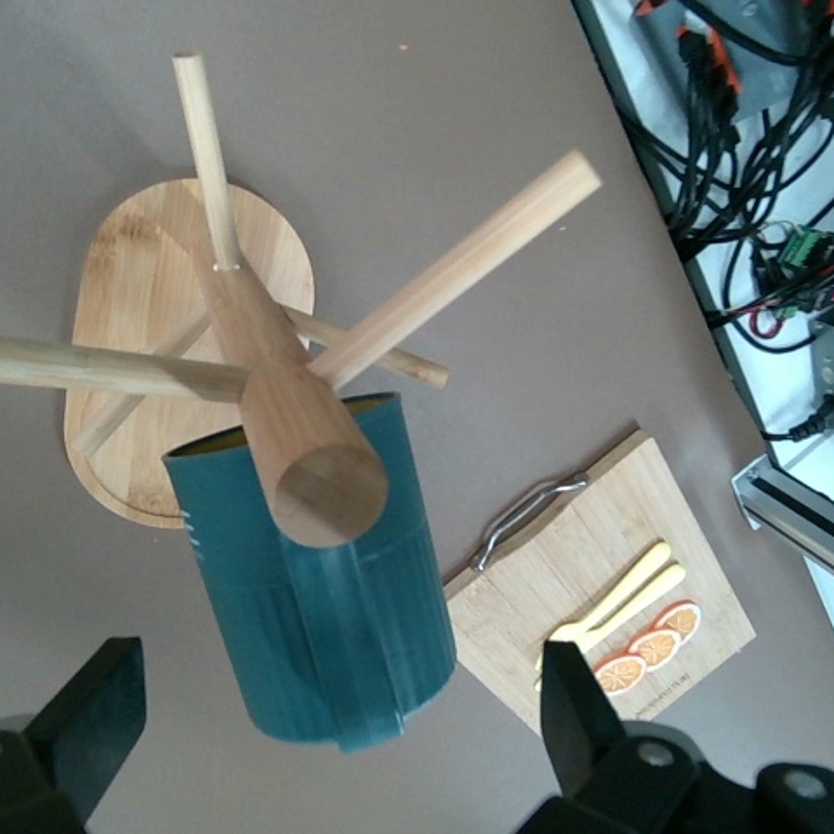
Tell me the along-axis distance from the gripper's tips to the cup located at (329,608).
1.1 cm
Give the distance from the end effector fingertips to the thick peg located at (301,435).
6.8 cm
